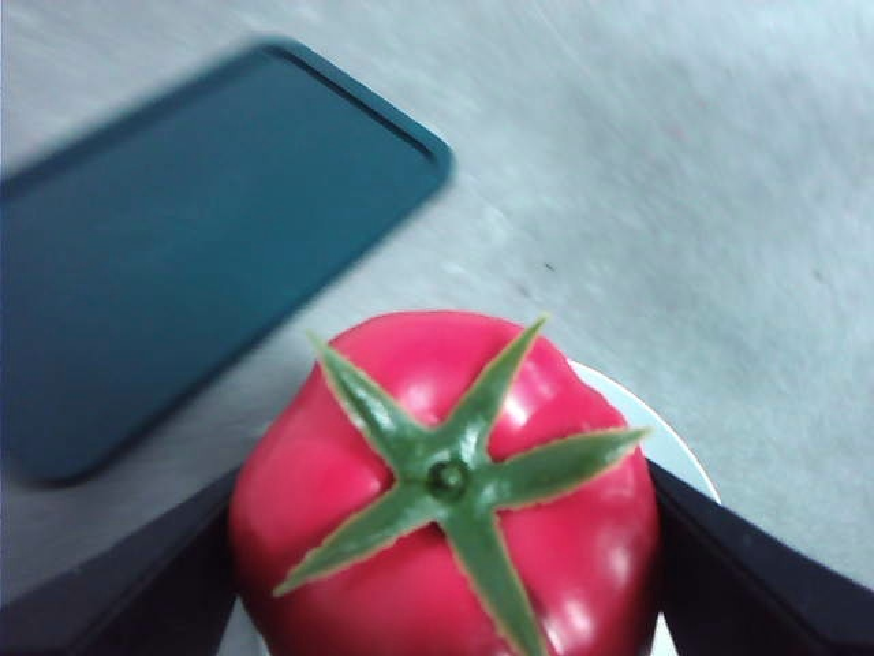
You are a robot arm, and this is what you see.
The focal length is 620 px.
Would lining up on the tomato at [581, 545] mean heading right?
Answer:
Yes.
